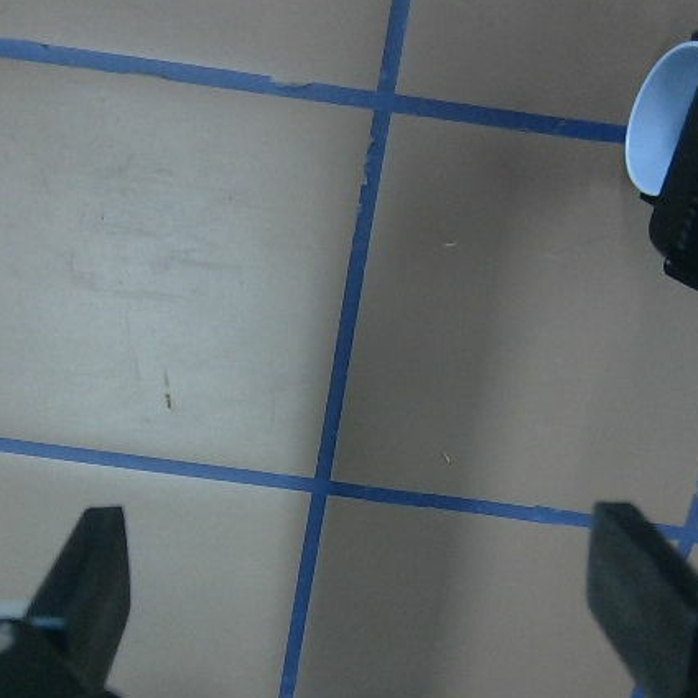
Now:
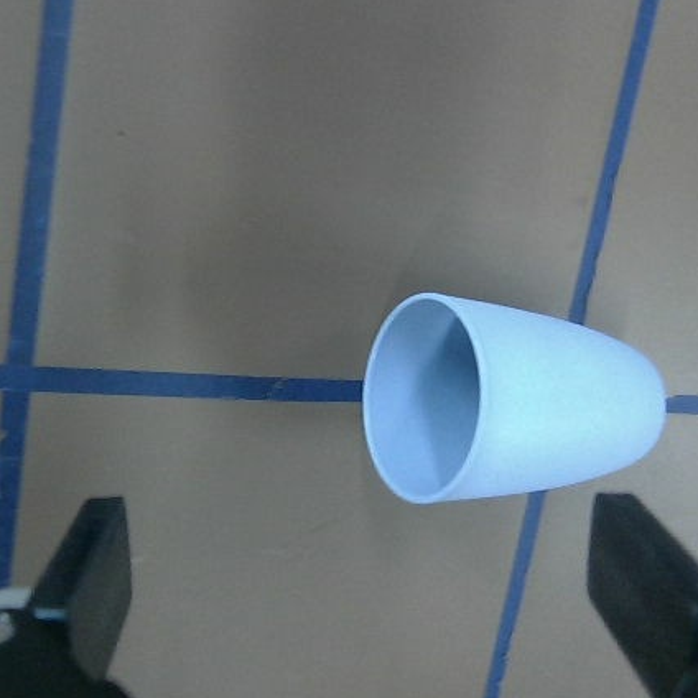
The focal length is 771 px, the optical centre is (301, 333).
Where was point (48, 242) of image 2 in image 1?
[412, 7]
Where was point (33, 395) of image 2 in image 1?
[393, 115]
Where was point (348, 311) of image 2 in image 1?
[622, 69]
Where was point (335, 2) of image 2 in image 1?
out of view
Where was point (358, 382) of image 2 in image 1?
[622, 127]
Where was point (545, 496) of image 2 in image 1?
out of view
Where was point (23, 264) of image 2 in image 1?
[395, 21]
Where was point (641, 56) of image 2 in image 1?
out of view
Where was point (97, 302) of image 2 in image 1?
[440, 50]
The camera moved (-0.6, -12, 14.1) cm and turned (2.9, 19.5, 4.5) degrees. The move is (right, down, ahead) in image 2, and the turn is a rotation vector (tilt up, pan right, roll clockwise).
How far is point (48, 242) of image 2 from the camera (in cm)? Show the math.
Same point in image 1: (412, 7)
Lens distortion: small
Without the rotation = (412, 7) rotated by (-2.9, -19.5, -4.5) degrees = (123, 51)
Parallax in y = 51 − 242 = -191 px
Pixels from centre = 51 − 333 = -282 px
Depth = (focal length × move down − pixels from centre × move ahead) / parallax = (771 × (-12) − (-282) × 14.1) / (-191) = (-9252 − (-3976.2)) / (-191) = -5275.8 / (-191) = 27.6 cm
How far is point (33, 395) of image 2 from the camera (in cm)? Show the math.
Same point in image 1: (393, 115)
Lens distortion: small
Without the rotation = (393, 115) rotated by (-2.9, -19.5, -4.5) degrees = (112, 157)
Parallax in y = 157 − 395 = -238 px
Pixels from centre = 157 − 333 = -176 px
Depth = (focal length × move down − pixels from centre × move ahead) / parallax = (771 × (-12) − (-176) × 14.1) / (-238) = (-9252 − (-2481.6)) / (-238) = -6770.4 / (-238) = 28.4 cm
